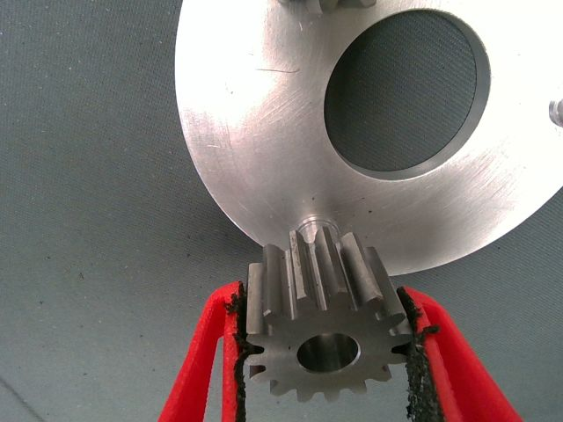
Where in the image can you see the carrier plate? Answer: (255, 133)
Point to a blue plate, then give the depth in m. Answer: Not in frame
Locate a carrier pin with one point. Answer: (309, 228)
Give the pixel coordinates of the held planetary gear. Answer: (327, 327)
